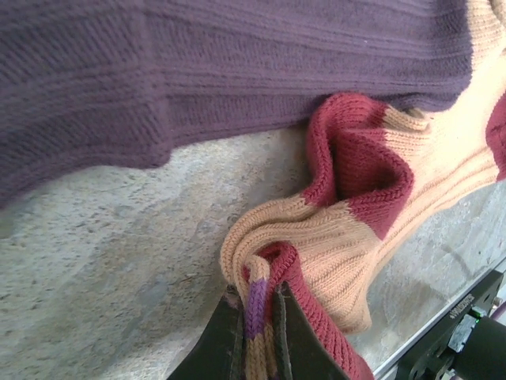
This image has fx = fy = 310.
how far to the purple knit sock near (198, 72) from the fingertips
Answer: About 0.07 m
